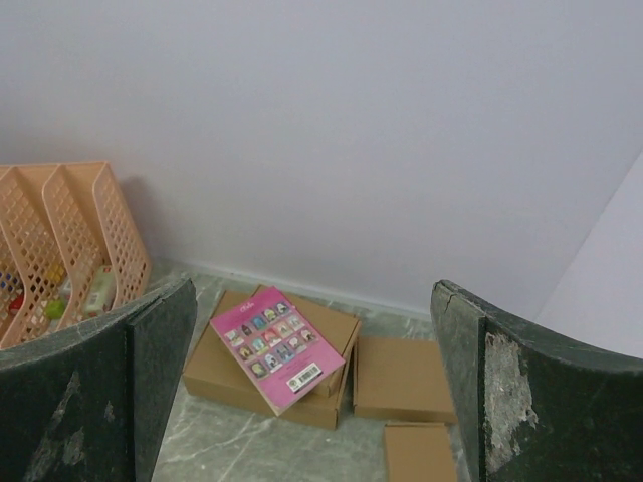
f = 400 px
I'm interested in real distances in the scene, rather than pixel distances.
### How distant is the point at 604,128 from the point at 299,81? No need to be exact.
Approximately 390 mm

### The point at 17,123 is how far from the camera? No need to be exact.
Approximately 738 mm

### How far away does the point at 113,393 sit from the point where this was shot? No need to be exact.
Approximately 92 mm

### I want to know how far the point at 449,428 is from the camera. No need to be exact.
Approximately 630 mm

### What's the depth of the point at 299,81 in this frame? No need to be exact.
Approximately 548 mm

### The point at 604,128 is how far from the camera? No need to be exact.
Approximately 473 mm

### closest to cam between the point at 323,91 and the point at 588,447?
The point at 588,447

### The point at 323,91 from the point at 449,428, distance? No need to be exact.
Approximately 554 mm

